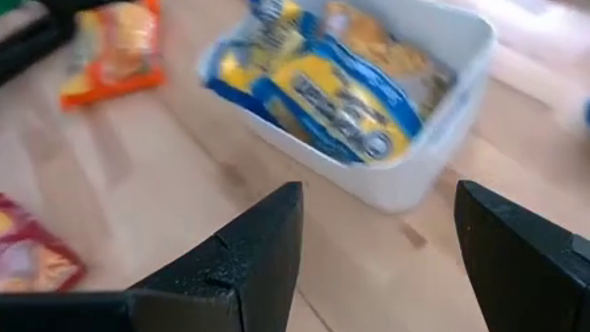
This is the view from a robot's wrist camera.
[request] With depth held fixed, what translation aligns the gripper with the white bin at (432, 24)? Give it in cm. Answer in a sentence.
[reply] Go 5.0 cm right and 2.0 cm up.
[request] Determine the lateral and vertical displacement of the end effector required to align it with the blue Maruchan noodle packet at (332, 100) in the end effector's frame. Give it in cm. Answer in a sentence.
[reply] It's 2.4 cm left and 2.8 cm down.
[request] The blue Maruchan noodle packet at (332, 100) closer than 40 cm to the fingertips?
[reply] Yes.
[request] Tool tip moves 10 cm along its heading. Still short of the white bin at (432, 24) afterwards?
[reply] Yes.
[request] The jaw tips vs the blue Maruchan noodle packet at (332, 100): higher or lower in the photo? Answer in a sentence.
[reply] The jaw tips are lower in the photo.
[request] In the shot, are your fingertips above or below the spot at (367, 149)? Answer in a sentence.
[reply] The fingertips appear below the spot at (367, 149) in the shot.
